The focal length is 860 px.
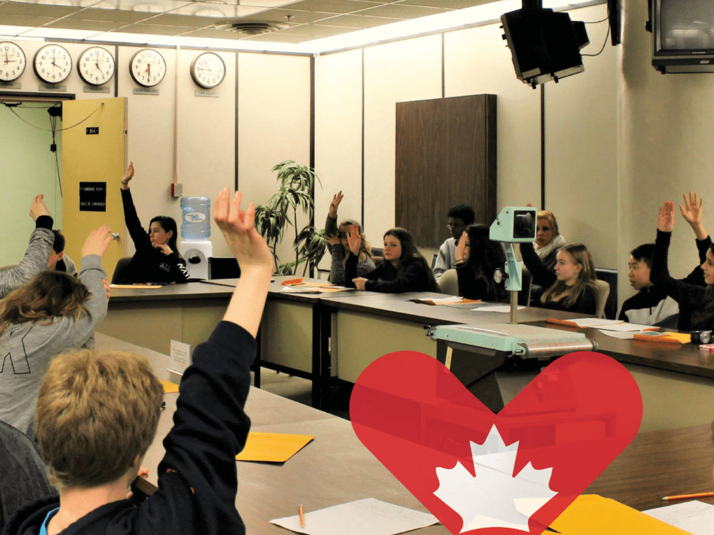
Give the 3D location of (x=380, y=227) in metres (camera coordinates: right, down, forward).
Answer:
(0.25, -0.42, 9.13)

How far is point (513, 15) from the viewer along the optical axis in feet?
20.3

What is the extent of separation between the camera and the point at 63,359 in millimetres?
1358

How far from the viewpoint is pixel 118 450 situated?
4.17 ft

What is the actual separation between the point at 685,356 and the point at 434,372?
2.37 meters

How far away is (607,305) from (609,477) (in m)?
4.66

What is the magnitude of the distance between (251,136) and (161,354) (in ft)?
20.7

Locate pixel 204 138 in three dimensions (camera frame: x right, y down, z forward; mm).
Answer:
(-1697, -1436, 9583)

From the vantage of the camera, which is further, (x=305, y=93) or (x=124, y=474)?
(x=305, y=93)

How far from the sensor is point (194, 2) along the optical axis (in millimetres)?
7349

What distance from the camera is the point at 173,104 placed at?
9387 millimetres

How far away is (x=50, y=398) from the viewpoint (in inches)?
50.4

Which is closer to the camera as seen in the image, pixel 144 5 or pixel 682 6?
pixel 682 6

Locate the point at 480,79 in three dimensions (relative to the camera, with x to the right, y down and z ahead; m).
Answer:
(1.13, -1.72, 7.93)

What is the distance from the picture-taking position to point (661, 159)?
588 centimetres

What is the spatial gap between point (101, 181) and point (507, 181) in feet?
13.2

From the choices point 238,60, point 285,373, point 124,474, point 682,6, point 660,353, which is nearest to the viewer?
point 124,474

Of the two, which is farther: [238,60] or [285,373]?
[238,60]

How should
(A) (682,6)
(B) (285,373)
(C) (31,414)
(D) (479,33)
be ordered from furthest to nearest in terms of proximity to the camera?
(D) (479,33) > (B) (285,373) > (A) (682,6) > (C) (31,414)

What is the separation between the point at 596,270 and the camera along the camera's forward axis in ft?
22.7

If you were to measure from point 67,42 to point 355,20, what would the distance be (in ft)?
10.0

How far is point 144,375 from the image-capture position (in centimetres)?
135

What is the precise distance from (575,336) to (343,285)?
4.32 meters
